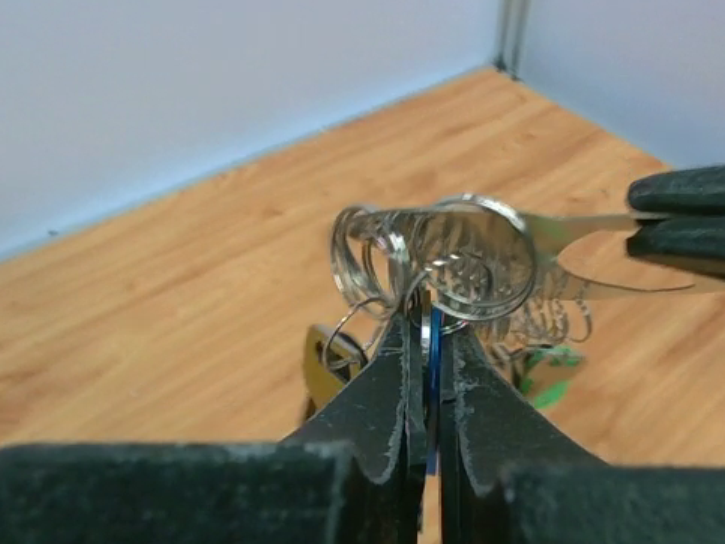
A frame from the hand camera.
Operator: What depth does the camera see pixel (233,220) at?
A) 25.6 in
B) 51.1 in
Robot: A) 25.6 in
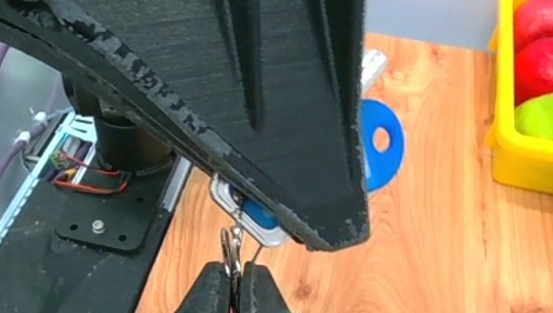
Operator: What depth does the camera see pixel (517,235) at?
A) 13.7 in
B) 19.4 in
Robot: B) 19.4 in
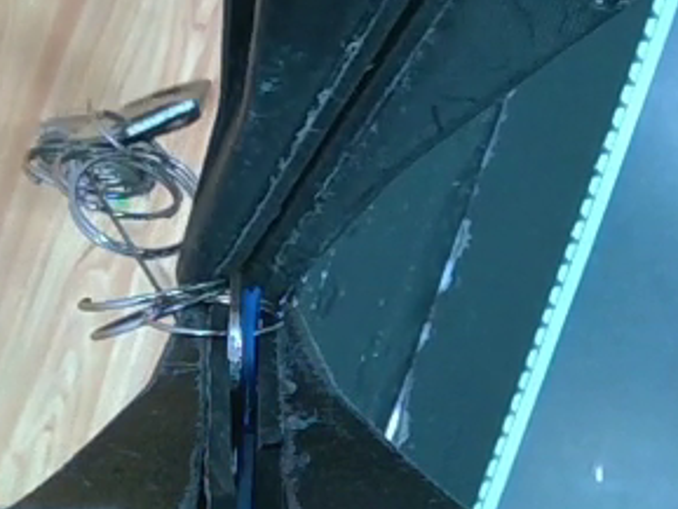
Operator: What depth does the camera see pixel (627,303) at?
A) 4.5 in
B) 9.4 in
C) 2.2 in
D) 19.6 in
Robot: D) 19.6 in
